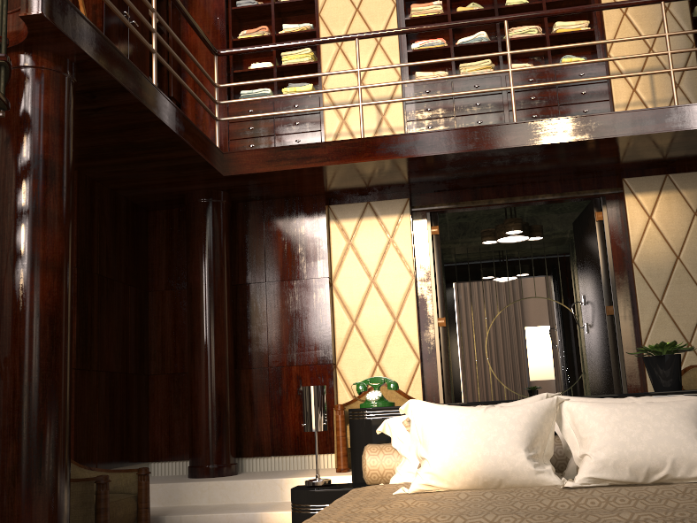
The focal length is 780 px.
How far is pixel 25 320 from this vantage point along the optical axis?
3093mm

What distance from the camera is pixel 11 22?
3290mm

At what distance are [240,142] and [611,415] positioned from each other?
4.19m

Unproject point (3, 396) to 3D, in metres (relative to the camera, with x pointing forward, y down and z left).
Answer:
(3.04, 0.52, 1.33)

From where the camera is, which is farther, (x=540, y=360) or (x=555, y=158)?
(x=540, y=360)

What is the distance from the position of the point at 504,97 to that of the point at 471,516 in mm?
4410

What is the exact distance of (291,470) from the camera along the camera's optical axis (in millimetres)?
5359

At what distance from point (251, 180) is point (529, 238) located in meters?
2.41

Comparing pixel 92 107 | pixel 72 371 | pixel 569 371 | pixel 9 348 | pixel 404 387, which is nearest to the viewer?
pixel 9 348

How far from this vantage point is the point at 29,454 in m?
3.01

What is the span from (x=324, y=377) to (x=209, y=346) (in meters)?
0.82

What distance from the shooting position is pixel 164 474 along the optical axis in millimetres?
5531

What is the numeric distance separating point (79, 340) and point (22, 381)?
1.69m

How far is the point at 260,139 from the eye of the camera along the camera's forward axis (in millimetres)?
6008

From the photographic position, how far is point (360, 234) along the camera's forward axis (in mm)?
5680

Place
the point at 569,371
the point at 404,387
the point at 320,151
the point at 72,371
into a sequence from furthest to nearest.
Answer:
the point at 569,371, the point at 404,387, the point at 320,151, the point at 72,371

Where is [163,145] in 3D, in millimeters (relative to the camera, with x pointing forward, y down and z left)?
(4514, -664, 1061)

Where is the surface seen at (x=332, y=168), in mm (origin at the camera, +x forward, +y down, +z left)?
(5096, -603, 106)

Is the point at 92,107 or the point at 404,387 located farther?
the point at 404,387

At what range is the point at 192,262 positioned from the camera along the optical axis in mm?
5372

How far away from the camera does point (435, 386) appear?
18.2 feet

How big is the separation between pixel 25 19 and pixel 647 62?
424cm

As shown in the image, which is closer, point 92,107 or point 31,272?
point 31,272
